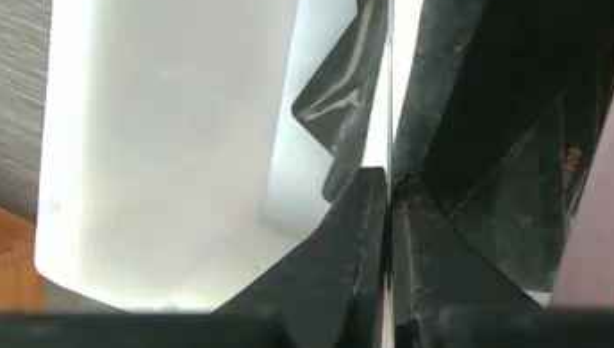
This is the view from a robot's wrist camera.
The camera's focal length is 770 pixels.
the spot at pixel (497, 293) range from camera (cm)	8.7
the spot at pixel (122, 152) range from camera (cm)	17.5
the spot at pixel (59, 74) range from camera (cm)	15.9
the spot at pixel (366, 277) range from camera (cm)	9.3
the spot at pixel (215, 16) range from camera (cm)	18.4
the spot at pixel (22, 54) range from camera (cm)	28.2
